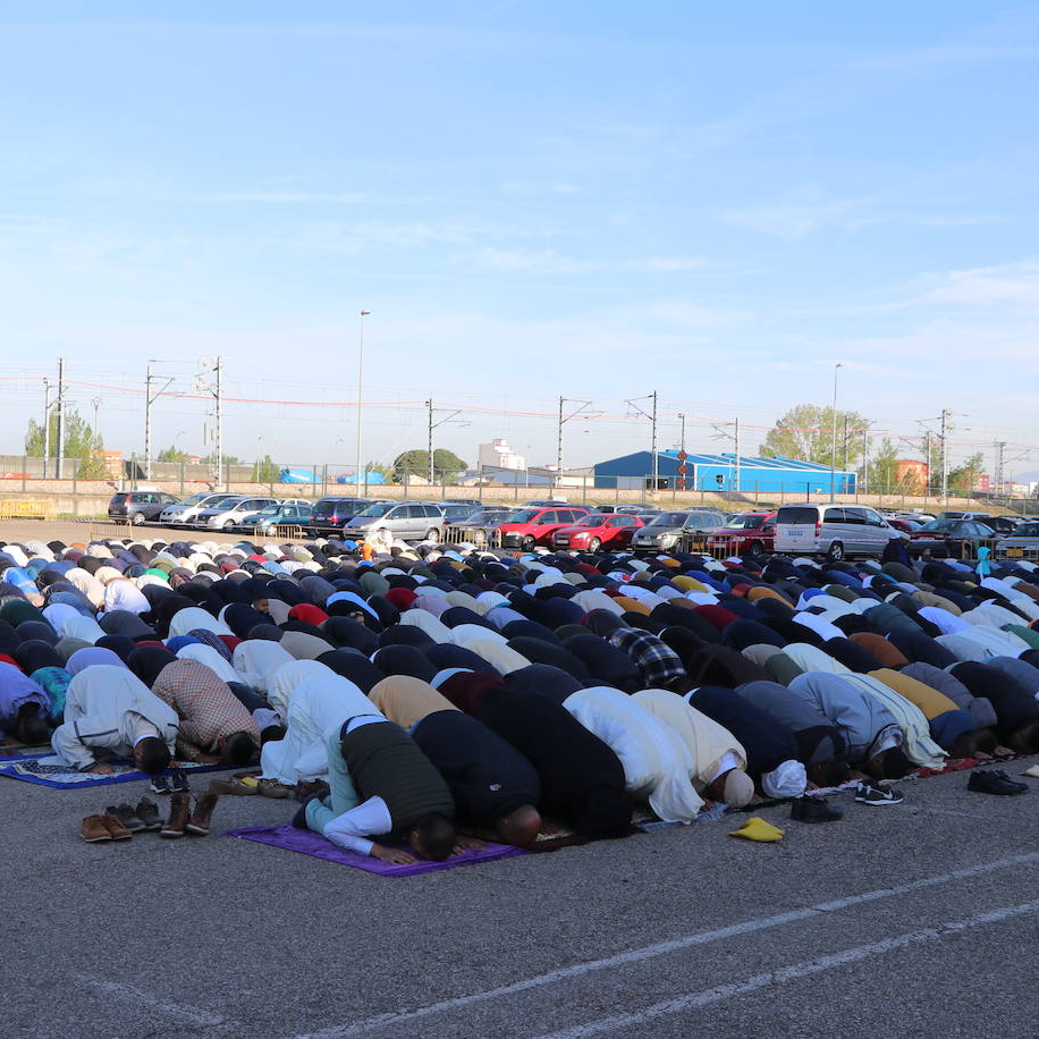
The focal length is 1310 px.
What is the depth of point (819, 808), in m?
9.484
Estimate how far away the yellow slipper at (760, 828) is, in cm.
892.2
